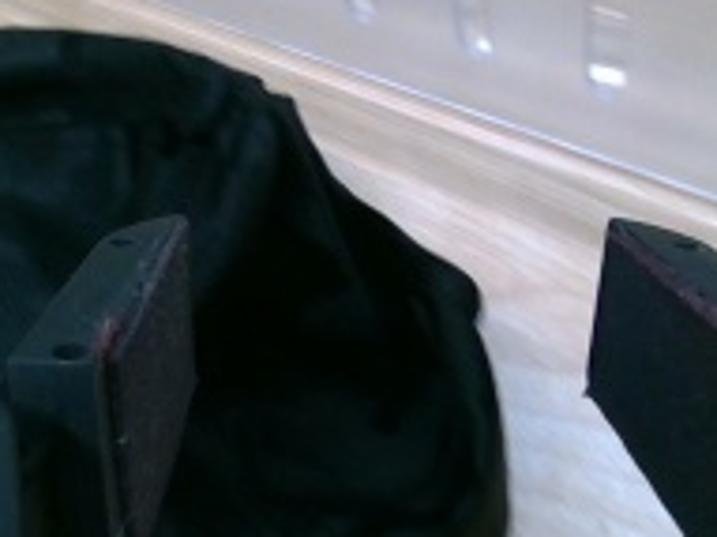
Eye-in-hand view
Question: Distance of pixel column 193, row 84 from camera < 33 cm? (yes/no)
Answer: Yes

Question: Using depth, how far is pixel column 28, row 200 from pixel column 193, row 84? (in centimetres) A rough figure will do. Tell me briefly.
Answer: 5 cm

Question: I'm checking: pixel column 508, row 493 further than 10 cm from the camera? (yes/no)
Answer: Yes

